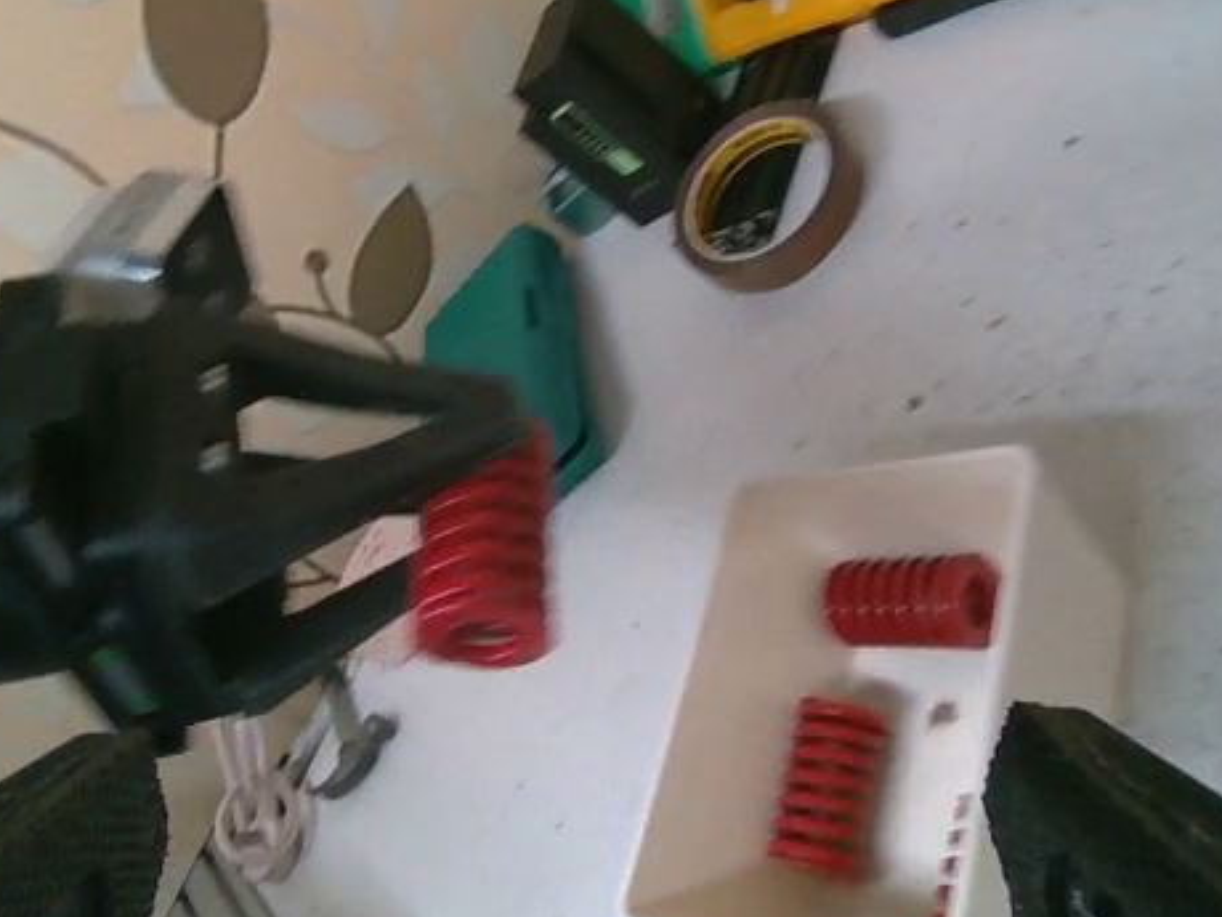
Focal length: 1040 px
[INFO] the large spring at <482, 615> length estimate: 4.1 centimetres
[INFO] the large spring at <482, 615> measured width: 2.6 centimetres
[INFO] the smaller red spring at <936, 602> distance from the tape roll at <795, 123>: 28.2 centimetres
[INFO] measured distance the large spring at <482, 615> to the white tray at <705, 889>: 16.3 centimetres
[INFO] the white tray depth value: 31.4 centimetres
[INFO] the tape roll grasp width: 9.4 centimetres
